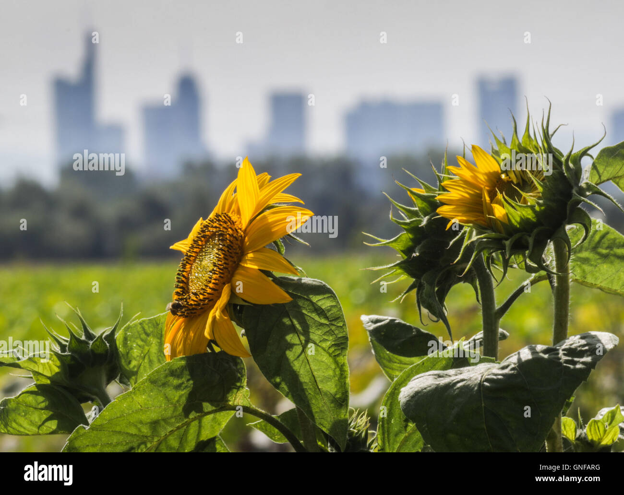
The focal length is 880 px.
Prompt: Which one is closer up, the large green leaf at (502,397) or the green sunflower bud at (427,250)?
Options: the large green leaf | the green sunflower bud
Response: the large green leaf

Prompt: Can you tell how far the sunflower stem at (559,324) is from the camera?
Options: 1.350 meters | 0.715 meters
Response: 0.715 meters

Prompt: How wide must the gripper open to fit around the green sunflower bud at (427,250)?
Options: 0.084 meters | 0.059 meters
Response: 0.084 meters

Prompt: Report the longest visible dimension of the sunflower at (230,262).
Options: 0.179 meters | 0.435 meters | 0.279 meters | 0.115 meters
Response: 0.179 meters

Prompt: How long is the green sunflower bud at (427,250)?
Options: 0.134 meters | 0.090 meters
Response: 0.134 meters

